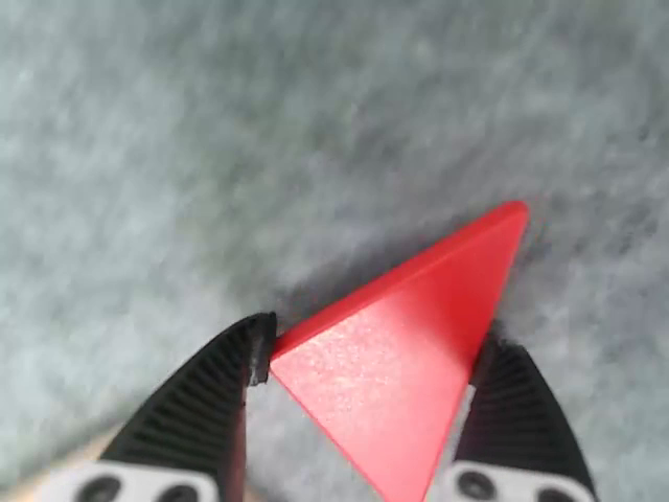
Q1. Camera-to-spot at pixel (617,446) range? No need to be exact.
A1. The spot at pixel (617,446) sits about 145 mm away.

Q2. Camera-to-red triangle located at (402,366) range? No need to be exact.
A2. I'd estimate 117 mm.

Q3. Estimate how far from the lens the spot at pixel (337,311) is. No need to be exact.
A3. The spot at pixel (337,311) sits about 113 mm away.

